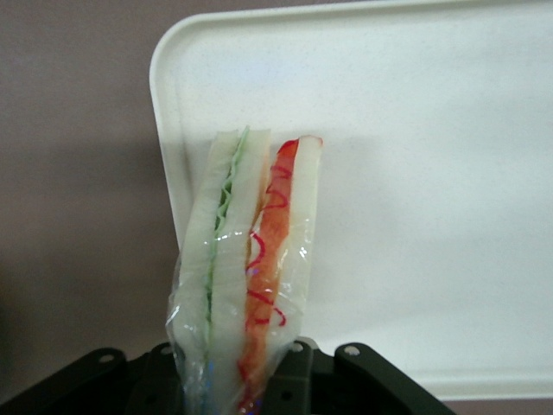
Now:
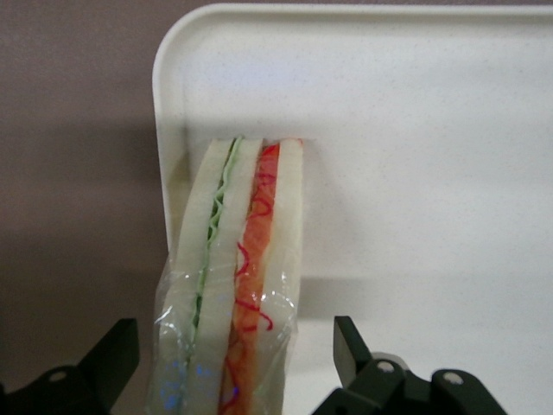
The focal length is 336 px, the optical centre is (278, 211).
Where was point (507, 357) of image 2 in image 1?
[475, 294]
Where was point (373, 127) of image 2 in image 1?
[339, 106]
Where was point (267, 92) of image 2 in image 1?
[247, 85]
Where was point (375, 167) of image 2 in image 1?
[344, 139]
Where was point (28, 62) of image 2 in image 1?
[41, 78]
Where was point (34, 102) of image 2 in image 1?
[48, 112]
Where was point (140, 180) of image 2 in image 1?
[145, 171]
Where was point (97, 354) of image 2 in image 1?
on the gripper
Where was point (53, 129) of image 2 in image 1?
[66, 134]
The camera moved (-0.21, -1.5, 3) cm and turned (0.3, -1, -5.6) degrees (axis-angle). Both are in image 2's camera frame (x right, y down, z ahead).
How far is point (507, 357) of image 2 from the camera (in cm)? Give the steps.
In image 1: (475, 294)
Lens distortion: small
Corrected for the turn = (475, 294) rotated by (-0.3, 1, 5.6) degrees = (474, 316)
Shift in y = 316 - 357 = -41 px
Pixels from centre = 316 - 211 = 105 px
Depth = (focal length * move down - pixels from centre * move ahead) / shift = (336 * (-1.5) - 105 * 3) / (-41) = (-504 - 315) / (-41) = -819 / (-41) = 20.0 cm
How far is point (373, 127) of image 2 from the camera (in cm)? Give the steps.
In image 1: (339, 106)
Lens distortion: small
Corrected for the turn = (339, 106) rotated by (-0.3, 1, 5.6) degrees = (355, 114)
Shift in x = 355 - 373 = -18 px
Pixels from centre = 355 - 278 = 77 px
Depth = (focal length * move right - pixels from centre * move ahead) / shift = (336 * (-0.21) - 77 * 3) / (-18) = (-70.56 - 231) / (-18) = -301.56 / (-18) = 16.8 cm
